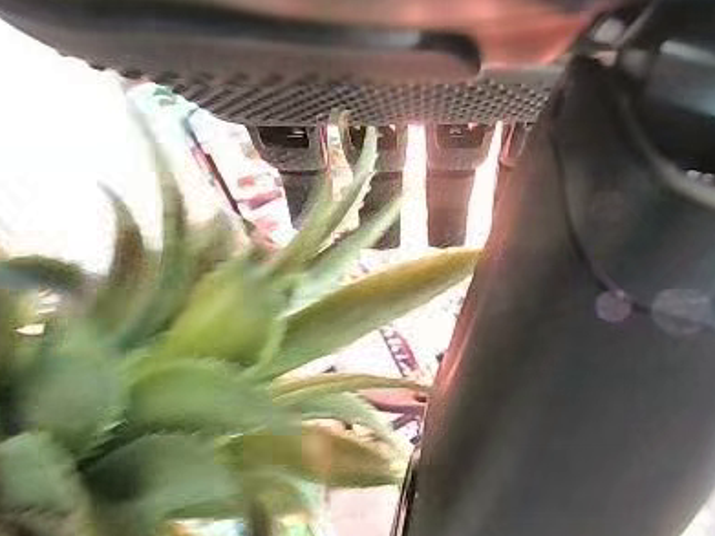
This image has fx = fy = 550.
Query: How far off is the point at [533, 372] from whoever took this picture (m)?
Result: I'd estimate 0.06 metres.
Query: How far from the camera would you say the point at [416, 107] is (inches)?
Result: That's 3 inches.
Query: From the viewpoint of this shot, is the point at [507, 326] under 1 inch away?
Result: No
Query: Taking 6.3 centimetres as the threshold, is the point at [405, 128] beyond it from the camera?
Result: Yes
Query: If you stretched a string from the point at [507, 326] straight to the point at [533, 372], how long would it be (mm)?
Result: ~6 millimetres
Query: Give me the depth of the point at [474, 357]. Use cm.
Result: About 7 centimetres from the camera.
